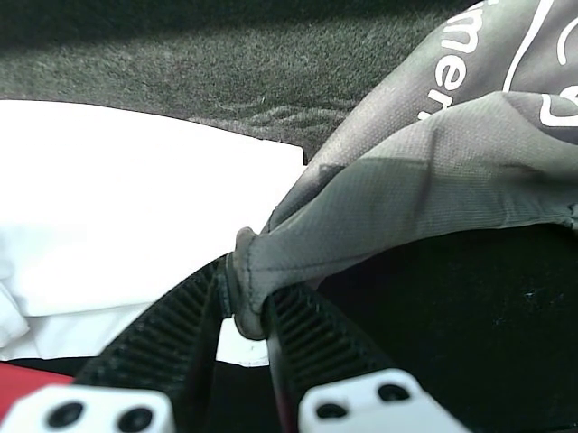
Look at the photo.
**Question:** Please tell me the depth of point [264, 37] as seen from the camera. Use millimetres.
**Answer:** around 179 millimeters

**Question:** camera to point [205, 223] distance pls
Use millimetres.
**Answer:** around 208 millimeters

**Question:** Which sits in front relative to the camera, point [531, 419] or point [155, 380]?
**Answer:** point [155, 380]

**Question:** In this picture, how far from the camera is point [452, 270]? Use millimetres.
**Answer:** around 227 millimeters

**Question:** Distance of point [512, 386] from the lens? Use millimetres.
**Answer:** around 257 millimeters

